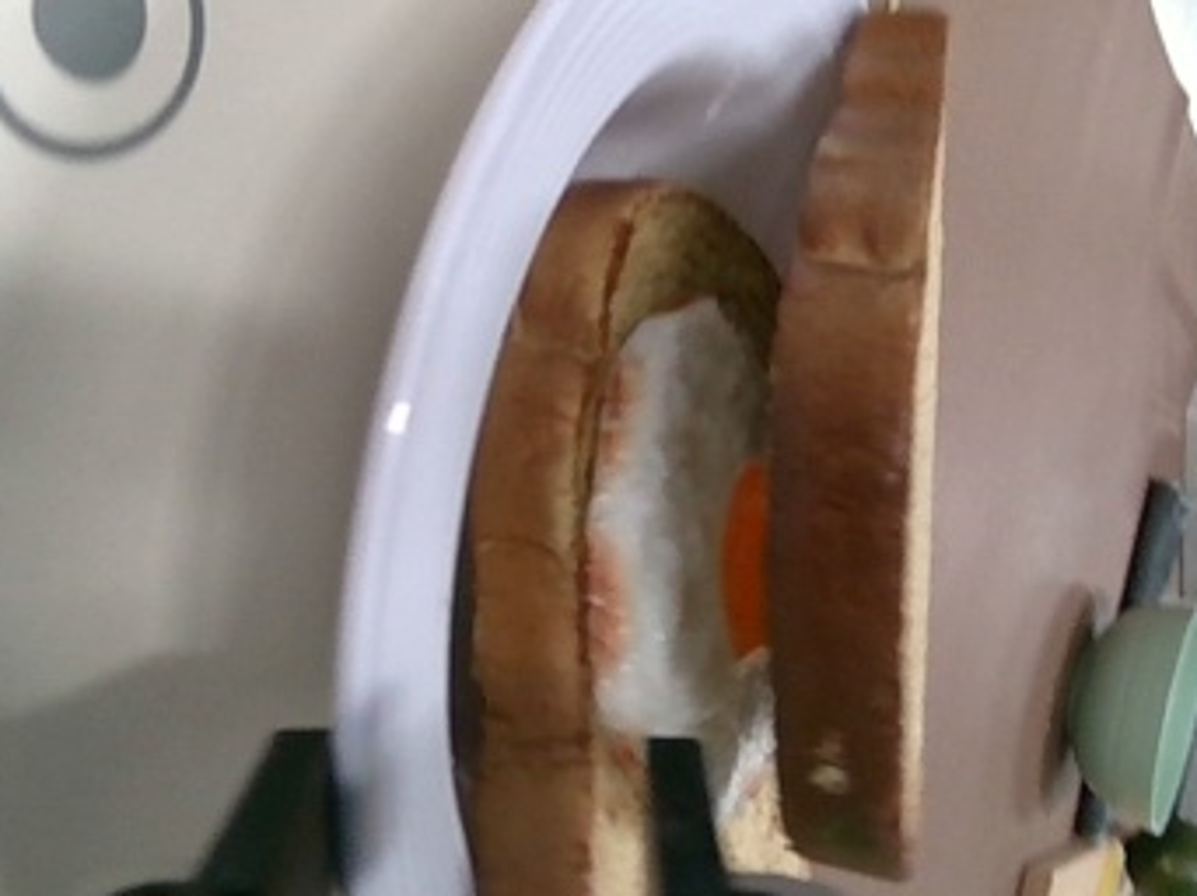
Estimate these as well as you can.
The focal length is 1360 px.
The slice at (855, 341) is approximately two centimetres in width.
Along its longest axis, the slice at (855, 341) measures fifteen centimetres.
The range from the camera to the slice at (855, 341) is nineteen centimetres.
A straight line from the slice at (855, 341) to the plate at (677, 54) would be six centimetres long.
